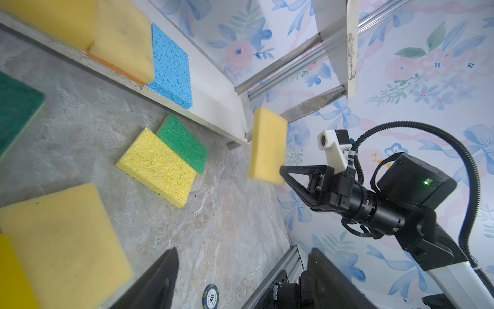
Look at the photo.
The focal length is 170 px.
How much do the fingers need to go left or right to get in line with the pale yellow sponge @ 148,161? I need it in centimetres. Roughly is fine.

15 centimetres to the left or so.

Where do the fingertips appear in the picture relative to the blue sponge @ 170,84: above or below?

In the picture, the fingertips are below the blue sponge @ 170,84.

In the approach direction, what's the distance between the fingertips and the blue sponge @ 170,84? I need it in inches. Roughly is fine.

I'd say 10 inches.

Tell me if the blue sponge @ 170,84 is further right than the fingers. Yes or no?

No.

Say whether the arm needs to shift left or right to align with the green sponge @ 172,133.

Left, as far as I can tell.

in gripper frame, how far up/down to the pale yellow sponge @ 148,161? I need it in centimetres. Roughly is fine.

Shift 4 centimetres down.

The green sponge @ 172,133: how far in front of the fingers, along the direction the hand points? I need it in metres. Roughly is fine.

Still 0.26 metres.

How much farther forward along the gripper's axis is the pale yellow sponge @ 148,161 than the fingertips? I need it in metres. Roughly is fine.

0.19 metres in the pointing direction.

